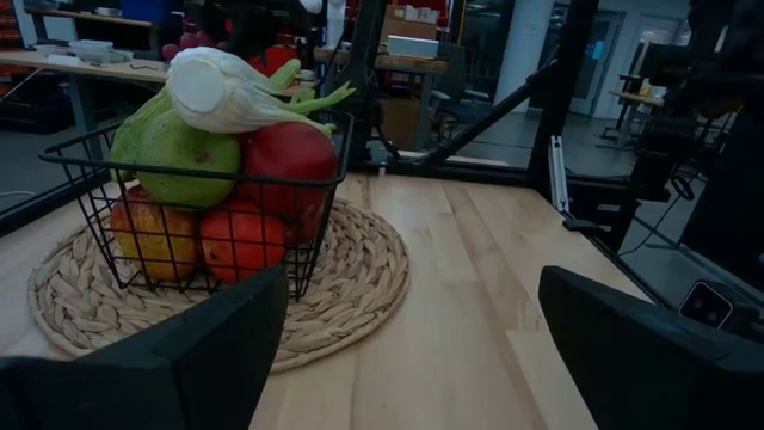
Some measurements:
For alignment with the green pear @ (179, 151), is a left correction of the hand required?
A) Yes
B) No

A

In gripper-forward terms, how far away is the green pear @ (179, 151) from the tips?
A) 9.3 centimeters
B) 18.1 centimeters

B

